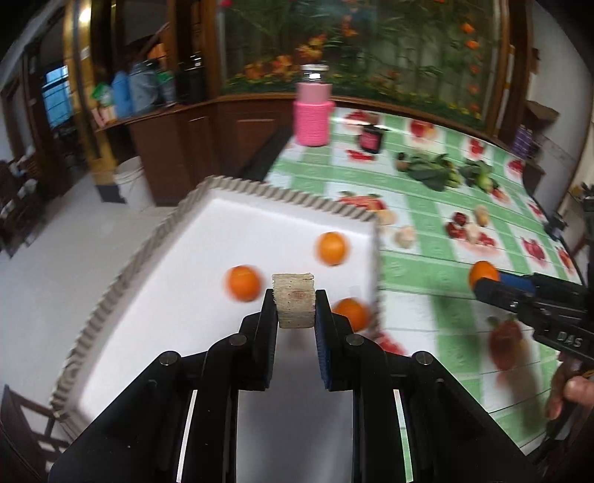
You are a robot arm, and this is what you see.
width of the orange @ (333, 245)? 3.2 cm
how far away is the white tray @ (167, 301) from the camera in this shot 19.0 cm
